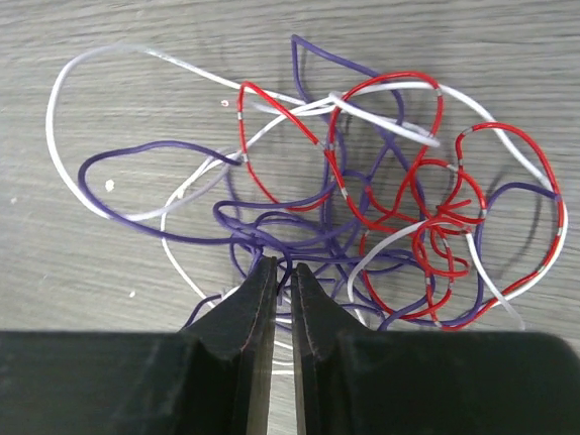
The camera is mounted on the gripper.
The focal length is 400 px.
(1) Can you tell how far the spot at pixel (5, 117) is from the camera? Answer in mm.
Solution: 216 millimetres.
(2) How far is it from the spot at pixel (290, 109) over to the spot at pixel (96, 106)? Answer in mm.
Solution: 101 millimetres.
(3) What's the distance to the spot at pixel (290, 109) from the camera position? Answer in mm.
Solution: 154 millimetres.
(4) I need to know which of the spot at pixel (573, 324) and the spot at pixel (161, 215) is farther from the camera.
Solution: The spot at pixel (161, 215).
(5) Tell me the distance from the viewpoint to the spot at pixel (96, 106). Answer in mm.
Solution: 190 millimetres.
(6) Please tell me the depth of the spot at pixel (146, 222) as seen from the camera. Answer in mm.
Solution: 199 millimetres.
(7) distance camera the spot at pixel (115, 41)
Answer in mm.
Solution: 175 millimetres.
